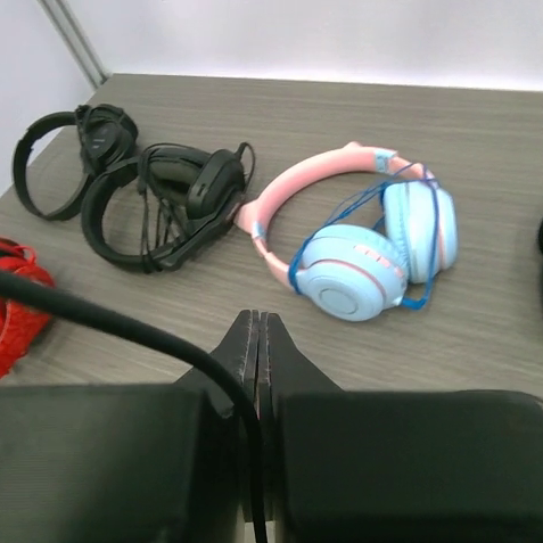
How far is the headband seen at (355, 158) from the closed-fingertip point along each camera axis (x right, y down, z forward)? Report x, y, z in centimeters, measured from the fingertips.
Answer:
[9.7, -14.0, 32.8]
